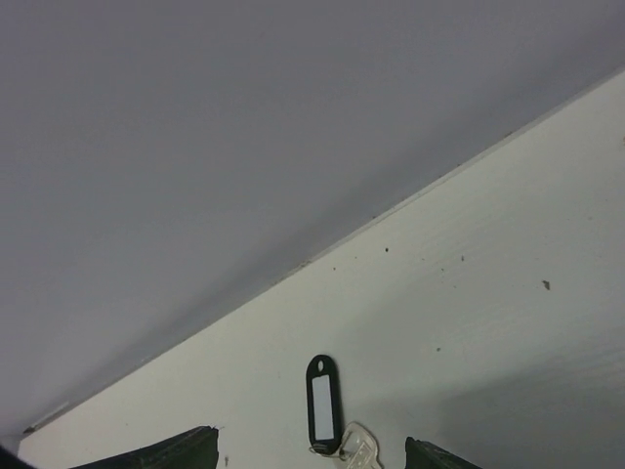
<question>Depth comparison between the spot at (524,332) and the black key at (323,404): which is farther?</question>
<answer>That's the black key at (323,404).</answer>
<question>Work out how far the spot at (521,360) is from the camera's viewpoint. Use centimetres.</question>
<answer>That's 13.0 centimetres.</answer>
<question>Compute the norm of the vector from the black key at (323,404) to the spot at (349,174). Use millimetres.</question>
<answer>Just about 117 millimetres.</answer>
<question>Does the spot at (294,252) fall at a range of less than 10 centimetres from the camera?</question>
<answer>No.</answer>
